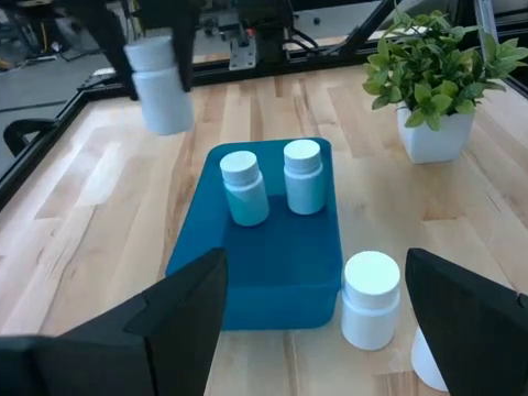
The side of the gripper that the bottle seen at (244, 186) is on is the left.
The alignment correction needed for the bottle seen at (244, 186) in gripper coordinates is 5.1 centimetres to the left and 4.6 centimetres down.
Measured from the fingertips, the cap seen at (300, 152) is 24.3 centimetres away.
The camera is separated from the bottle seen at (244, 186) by 34.1 centimetres.
